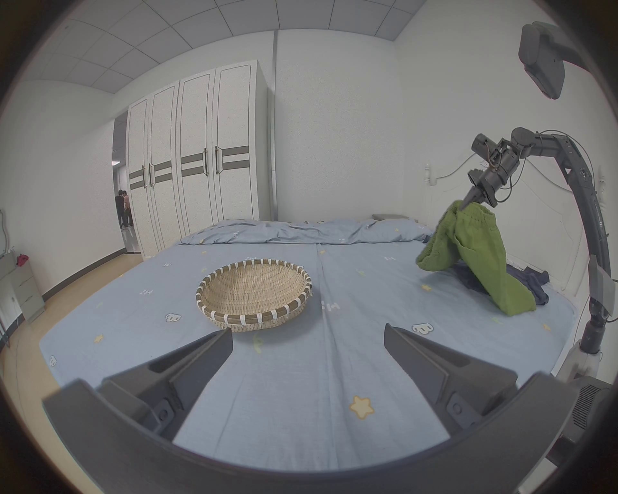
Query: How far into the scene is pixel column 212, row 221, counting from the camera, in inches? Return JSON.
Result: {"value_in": 54.5}
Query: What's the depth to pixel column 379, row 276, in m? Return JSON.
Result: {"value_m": 0.547}
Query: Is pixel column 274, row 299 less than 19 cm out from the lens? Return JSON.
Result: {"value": false}
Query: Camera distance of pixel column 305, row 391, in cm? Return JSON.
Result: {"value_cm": 20.5}
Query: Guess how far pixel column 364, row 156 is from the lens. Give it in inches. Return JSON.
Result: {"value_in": 67.4}
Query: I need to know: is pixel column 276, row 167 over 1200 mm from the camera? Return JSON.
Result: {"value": true}
